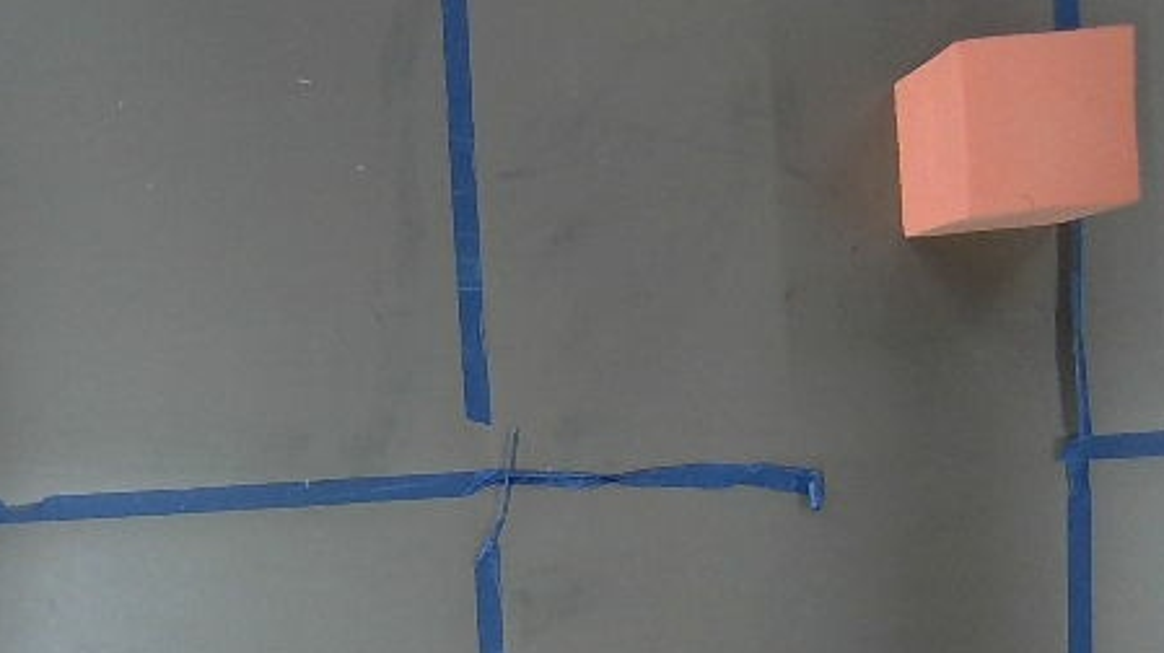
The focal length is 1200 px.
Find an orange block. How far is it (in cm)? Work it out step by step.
Position in the image: (1020, 130)
Edges: (898, 142), (1135, 120)
Apparent size = sqrt((1135 - 898)**2 + (142 - 120)**2) = 238 px
True size ~ 8.1 cm
Depth = focal length * true size / apparent size = 1200 * 8.1 / 238 = 40.8 cm
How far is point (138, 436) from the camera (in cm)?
47.6
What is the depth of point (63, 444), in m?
0.48
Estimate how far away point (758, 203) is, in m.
0.47
